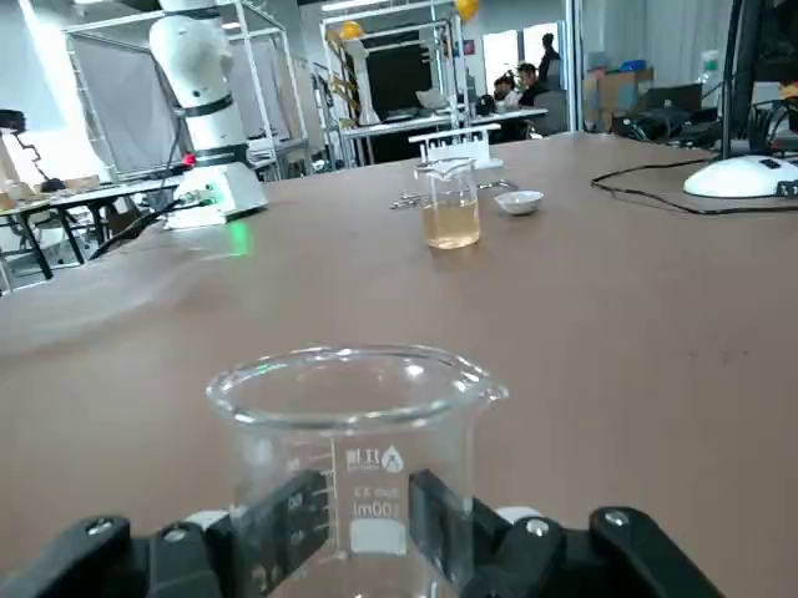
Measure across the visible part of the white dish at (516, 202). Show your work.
True span ≈ 6.1 cm
Edge pixels: (496, 203), (540, 203)
Span in the image = 540 − 496 = 44 px
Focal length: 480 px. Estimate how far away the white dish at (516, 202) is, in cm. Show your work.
Distance from the camera = focal length × true span ÷ span in the image = 480 × 6.1 ÷ 44 = 66.5 cm
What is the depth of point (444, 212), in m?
0.59
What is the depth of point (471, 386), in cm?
12.5
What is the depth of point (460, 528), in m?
0.10
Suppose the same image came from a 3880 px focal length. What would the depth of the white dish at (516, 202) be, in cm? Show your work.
Distance from the camera = focal length × true span ÷ span in the image = 3880 × 6.1 ÷ 44 = 537.9 cm
